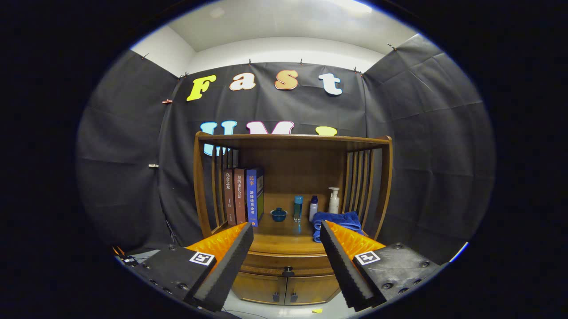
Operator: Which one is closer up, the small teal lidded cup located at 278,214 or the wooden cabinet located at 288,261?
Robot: The wooden cabinet sits closer.
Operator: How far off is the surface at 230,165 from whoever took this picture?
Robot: Roughly 60.4 centimeters.
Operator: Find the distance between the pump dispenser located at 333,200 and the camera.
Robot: 65.9 centimeters or so.
